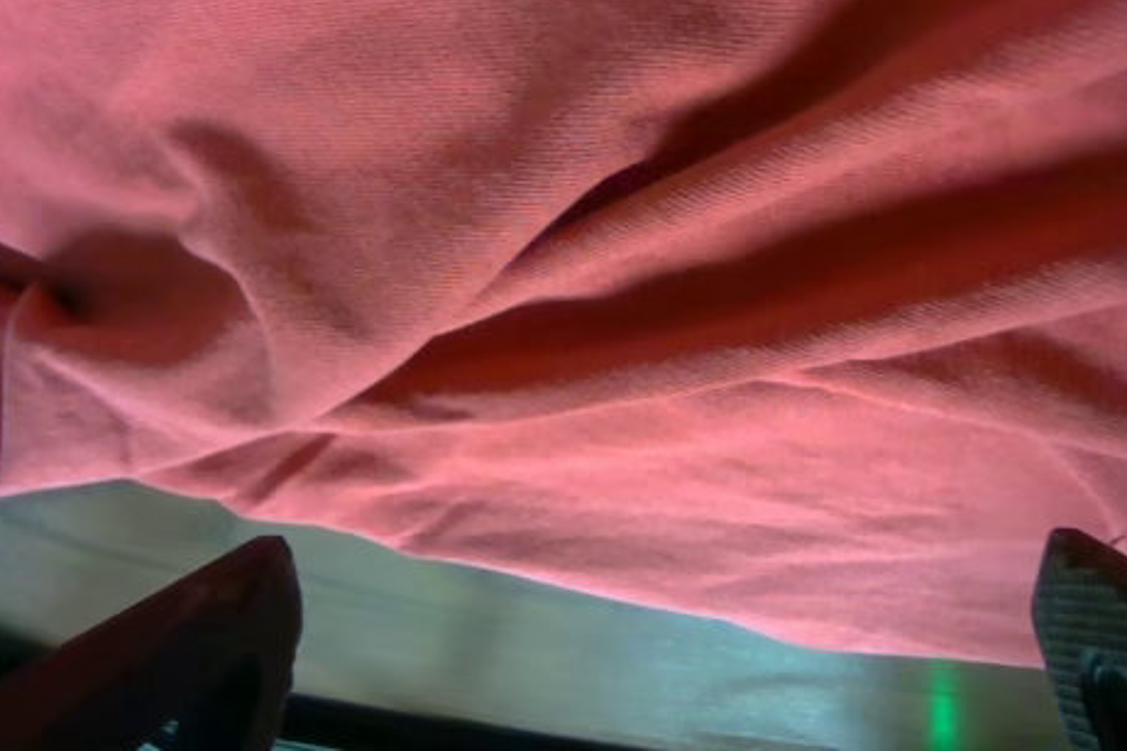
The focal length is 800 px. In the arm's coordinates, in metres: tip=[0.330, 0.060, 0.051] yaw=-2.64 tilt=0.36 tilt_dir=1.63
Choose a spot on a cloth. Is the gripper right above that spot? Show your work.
Cloth: at (693, 240)
Going straight down, the gripper lands at: (717, 274)
Error right in the picture ≈ -0.004 m
Error up in the picture ≈ 0.007 m
Picture right, in the arm's axes = (cos(yaw), sin(yaw)) = (cos(-2.64), sin(-2.64)) = (-0.877, -0.481)
Picture up, in the arm's axes = (-sin(yaw), cos(yaw)) = (0.481, -0.877)
Move = error right × picture right + error up × picture up = -0.004 × (-0.877, -0.481) + 0.007 × (0.481, -0.877) = (0.007, -0.004) m
Target = tip + move = (0.330, 0.060) + (0.007, -0.004) = (0.337, 0.056) m
Distance to move = √(0.007² + (-0.004)²) = 0.008 m
Lined up (within 0.02 m)? 0.008 < 0.02, so yes
